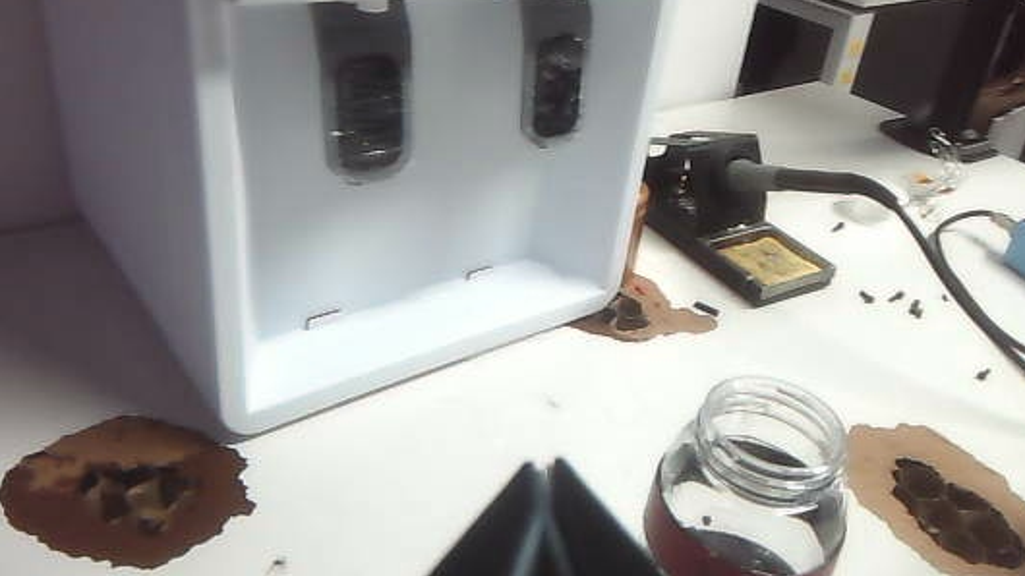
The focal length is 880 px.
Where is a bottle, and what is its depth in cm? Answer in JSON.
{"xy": [745, 515], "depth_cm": 27.1}
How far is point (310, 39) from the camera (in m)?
0.351
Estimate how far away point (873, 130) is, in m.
0.890
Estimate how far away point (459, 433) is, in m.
0.443
